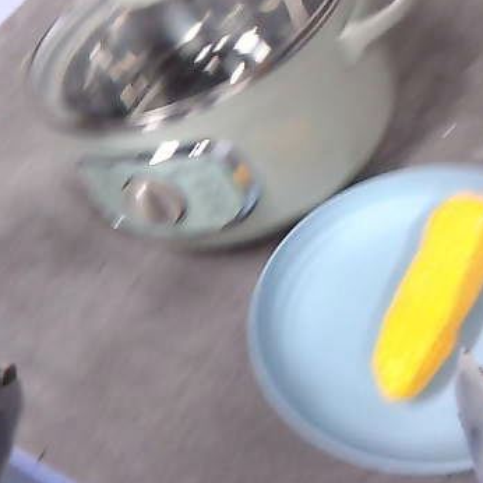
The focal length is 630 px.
[request] Turn this photo 90° to the right: does the knob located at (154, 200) end up above or below the yellow corn?
[reply] Above.
[request] Does a tool sliding straight from the yellow corn to the lid move toward the image's left edge?
[reply] Yes.
